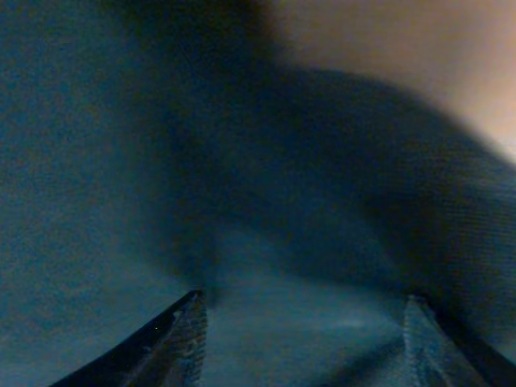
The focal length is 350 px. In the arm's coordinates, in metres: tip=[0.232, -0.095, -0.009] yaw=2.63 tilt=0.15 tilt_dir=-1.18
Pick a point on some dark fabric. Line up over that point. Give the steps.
Dark fabric: at (184, 168)
Going straight down, the gripper lands at: (308, 305)
Offset right in the picture: about -0.033 m
Offset up in the picture: about 0.040 m
Picture right, in the arm's axes = (cos(yaw), sin(yaw)) = (cos(2.63), sin(2.63)) = (-0.872, 0.490)
Picture up, in the arm's axes = (-sin(yaw), cos(yaw)) = (-0.490, -0.872)
Move = offset right * picture right + offset up * picture up = -0.033 * (-0.872, 0.490) + 0.040 * (-0.490, -0.872) = (0.009, -0.051) m
Target = tip + move = (0.232, -0.095) + (0.009, -0.051) = (0.241, -0.146) m
Length of the move = sqrt(0.009^2 + (-0.051)^2) = 0.052 m
Lined up to begin with (within 0.02 m)? 0.052 >= 0.02, so no
